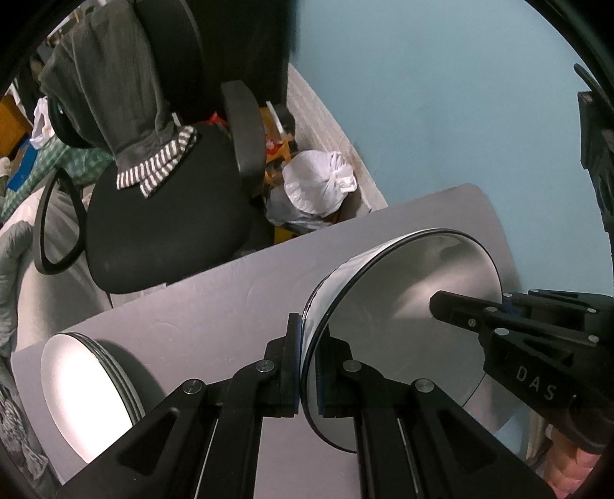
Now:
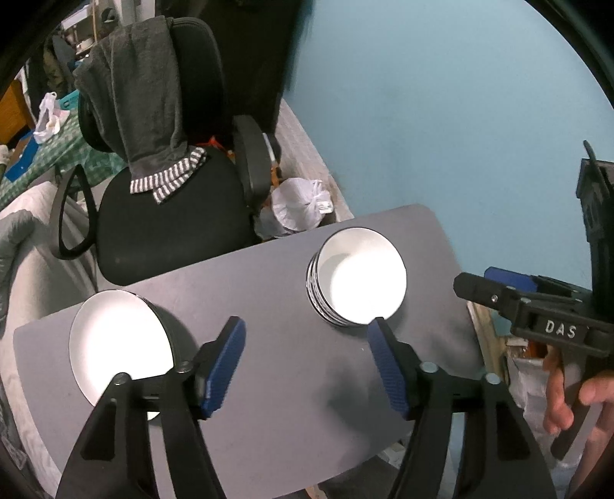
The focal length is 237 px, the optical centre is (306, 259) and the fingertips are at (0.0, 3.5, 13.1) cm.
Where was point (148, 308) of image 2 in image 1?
[95, 358]
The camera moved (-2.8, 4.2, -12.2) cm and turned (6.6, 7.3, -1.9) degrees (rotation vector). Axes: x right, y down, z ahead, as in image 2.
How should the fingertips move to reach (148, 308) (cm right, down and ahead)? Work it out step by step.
Match in image 1: (95, 358)
Lens distortion: too large to triangulate
Depth ≈ 22.3 cm
Right of the camera ≈ -18.0 cm
Down from the camera ≈ 5.6 cm
Offset = (right, down, depth) - fingertips = (-18.0, 5.6, 22.3) - (0.0, 3.5, 13.1) = (-18.0, 2.1, 9.2) cm
If I closed now, would that point be between the fingertips? no
